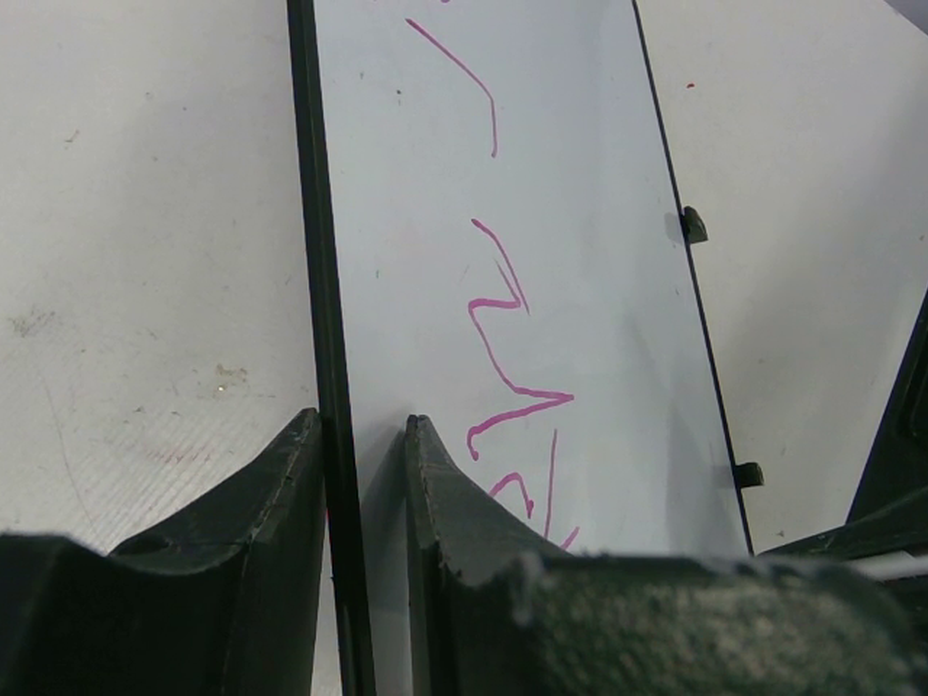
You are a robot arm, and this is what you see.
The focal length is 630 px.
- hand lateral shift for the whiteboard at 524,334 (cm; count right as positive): 4.9
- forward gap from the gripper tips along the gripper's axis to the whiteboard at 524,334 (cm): 5.2
